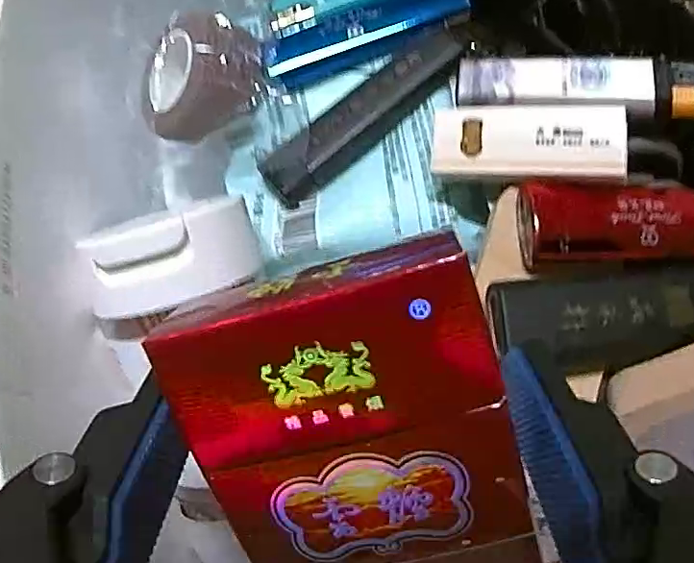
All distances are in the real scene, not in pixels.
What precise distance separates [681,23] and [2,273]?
8.83 inches

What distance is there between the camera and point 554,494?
8.8 centimetres

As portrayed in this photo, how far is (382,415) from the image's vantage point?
0.09 metres

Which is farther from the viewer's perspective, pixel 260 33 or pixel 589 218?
pixel 260 33

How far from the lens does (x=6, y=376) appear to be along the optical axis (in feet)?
0.36

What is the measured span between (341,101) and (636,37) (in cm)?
10.4

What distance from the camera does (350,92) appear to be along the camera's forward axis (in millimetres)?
189

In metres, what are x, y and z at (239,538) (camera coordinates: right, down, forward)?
(-0.020, 0.049, 0.104)

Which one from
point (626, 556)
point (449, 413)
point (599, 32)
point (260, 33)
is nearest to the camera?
point (626, 556)

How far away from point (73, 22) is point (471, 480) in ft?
0.59

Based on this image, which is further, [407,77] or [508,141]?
[407,77]

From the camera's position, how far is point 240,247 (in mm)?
148

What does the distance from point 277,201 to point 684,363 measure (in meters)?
0.13

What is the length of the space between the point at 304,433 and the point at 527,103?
0.12m

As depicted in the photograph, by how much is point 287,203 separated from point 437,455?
11.0cm

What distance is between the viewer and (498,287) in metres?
0.14

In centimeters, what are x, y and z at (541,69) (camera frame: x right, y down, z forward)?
(6.0, -6.3, 16.5)

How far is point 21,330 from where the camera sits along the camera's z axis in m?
0.12

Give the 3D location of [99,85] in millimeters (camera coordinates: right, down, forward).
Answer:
(-86, -65, 183)

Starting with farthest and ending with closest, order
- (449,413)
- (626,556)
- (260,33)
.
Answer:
(260,33)
(449,413)
(626,556)

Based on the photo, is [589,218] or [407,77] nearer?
[589,218]

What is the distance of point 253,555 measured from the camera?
0.346ft

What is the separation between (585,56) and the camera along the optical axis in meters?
0.17
